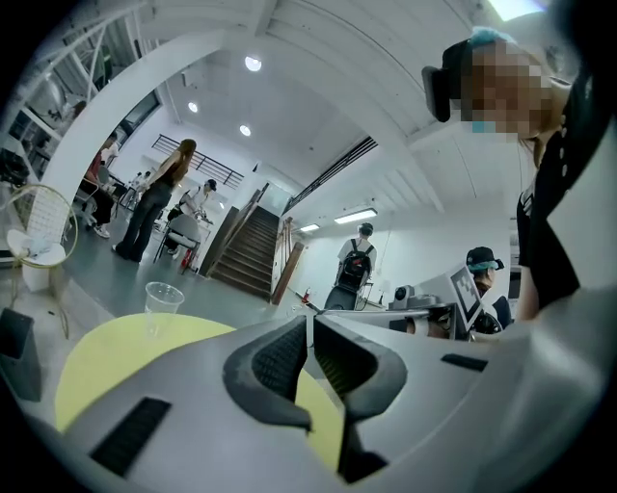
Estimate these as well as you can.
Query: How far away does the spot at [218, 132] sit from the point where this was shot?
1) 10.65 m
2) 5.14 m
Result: 2
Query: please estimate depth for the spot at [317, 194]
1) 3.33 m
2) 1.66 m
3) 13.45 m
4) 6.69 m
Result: 1
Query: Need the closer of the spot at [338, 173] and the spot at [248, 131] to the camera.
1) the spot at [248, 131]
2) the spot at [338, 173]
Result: 2
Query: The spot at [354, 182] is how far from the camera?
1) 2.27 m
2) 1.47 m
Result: 1
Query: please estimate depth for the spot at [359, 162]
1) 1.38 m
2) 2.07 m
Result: 2
